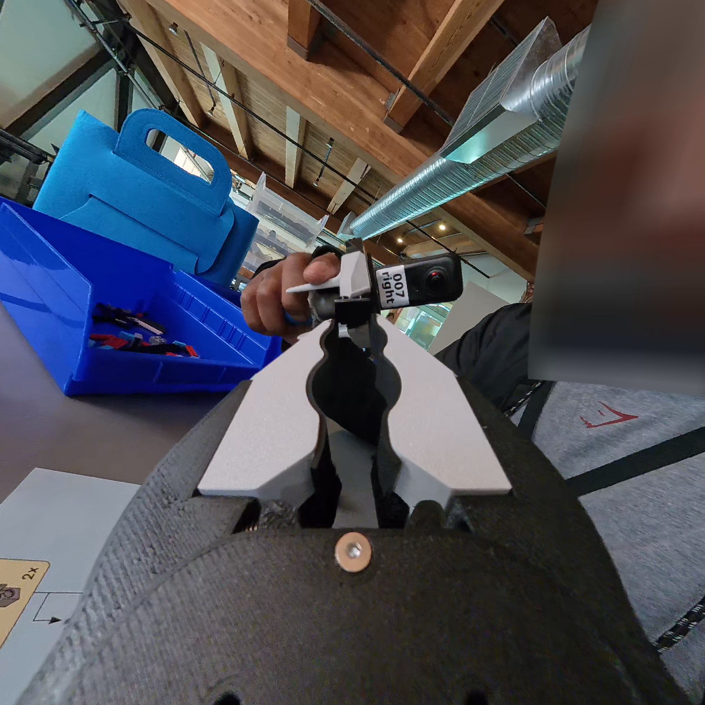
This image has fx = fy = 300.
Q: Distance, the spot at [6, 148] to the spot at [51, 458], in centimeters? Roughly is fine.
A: Around 421 centimeters
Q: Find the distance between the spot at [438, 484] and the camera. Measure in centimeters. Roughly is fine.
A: Around 6 centimeters
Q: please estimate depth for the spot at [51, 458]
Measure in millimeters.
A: Around 195 millimeters
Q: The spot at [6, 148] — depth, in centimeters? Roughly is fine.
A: Around 263 centimeters
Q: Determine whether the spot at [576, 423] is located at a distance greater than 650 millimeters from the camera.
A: No
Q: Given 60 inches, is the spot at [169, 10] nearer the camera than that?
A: No
